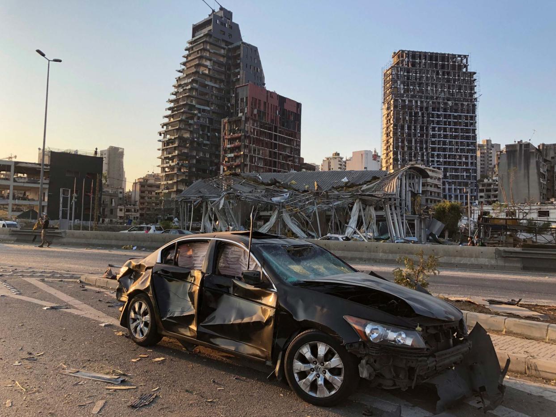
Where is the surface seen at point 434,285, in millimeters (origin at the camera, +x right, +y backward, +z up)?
(4469, -11697, -2205)

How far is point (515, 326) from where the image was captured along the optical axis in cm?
613

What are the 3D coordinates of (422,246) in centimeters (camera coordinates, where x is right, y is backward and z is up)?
(687, -1943, -179)

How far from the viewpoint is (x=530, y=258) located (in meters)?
17.2

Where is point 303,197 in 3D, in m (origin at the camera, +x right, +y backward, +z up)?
(2.24, -35.35, 0.92)

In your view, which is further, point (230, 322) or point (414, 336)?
point (230, 322)

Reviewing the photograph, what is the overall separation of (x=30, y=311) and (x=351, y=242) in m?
16.0

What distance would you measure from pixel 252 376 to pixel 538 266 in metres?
16.9

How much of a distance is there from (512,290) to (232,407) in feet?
33.7

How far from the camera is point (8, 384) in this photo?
158 inches

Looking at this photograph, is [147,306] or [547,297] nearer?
[147,306]

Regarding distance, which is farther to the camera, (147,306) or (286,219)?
(286,219)

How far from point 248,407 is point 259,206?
3779 cm

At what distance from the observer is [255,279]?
420 centimetres

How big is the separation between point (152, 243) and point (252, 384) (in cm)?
2224

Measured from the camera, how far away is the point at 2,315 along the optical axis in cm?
677

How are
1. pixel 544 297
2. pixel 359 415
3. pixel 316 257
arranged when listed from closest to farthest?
pixel 359 415, pixel 316 257, pixel 544 297

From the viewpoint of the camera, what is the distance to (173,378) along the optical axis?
13.9ft

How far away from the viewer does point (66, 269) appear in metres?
13.1

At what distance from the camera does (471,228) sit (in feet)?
207

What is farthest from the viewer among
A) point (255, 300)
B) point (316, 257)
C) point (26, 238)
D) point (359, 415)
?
point (26, 238)

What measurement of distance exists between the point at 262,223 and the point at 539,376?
1797 inches

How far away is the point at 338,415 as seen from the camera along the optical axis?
3.48 m
